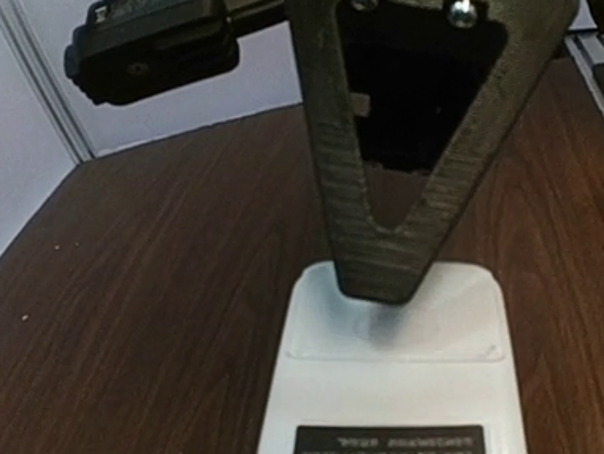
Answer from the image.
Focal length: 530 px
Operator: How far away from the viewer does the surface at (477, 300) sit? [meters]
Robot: Looks like 0.122 meters.
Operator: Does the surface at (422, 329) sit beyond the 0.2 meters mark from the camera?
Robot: No
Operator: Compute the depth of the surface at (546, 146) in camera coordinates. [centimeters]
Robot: Maybe 39.8 centimeters.
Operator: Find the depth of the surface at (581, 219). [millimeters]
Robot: Maybe 320 millimeters.
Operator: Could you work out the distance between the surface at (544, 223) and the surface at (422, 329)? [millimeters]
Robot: That's roughly 252 millimeters.
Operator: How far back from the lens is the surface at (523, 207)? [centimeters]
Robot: Approximately 34.9 centimeters.
